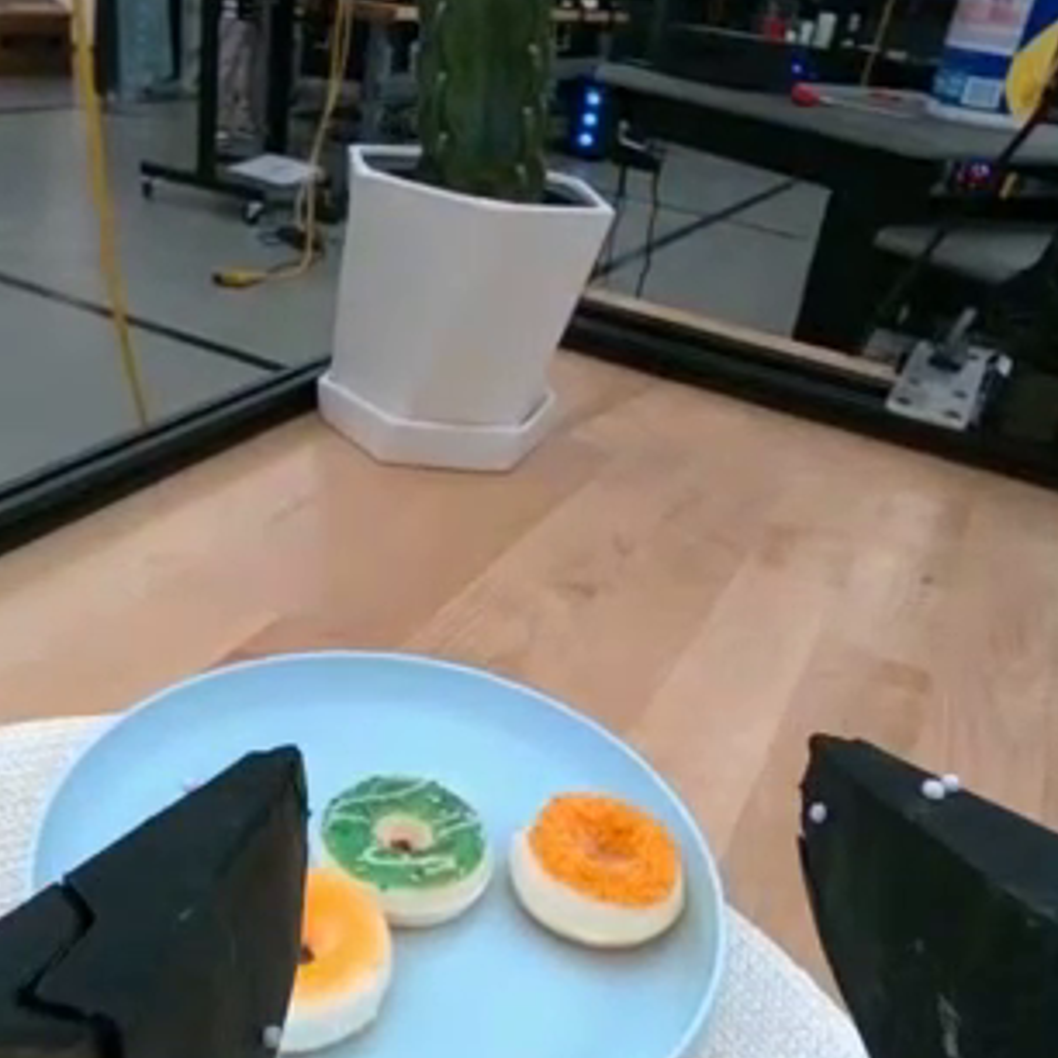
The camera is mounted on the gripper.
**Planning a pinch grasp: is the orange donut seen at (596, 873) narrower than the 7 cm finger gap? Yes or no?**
Yes

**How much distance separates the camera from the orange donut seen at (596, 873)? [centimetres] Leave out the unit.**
30.9

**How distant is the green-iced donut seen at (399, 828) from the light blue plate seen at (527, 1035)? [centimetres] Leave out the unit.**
6.7

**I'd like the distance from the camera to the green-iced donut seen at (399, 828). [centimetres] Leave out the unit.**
32.2

